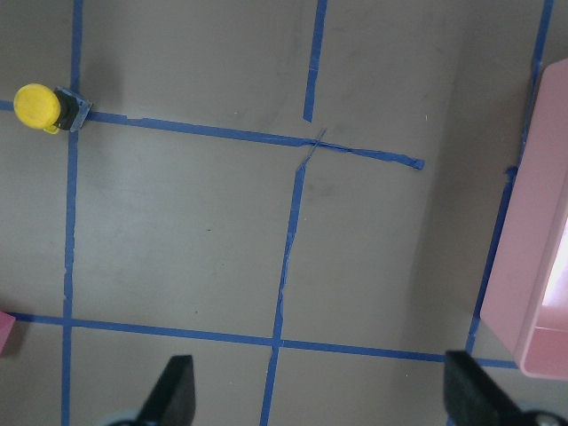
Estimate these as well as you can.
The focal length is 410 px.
In this image, the depth of the point at [502, 158] is roughly 46.0 cm.
The camera sees the point at [390, 134] at a depth of 44.9 cm.
Weighing the point at [51, 67] against the point at [499, 374] for camera distance, the nearer is the point at [51, 67].
Of the point at [114, 357] and the point at [291, 31], the one sitting further away is the point at [114, 357].
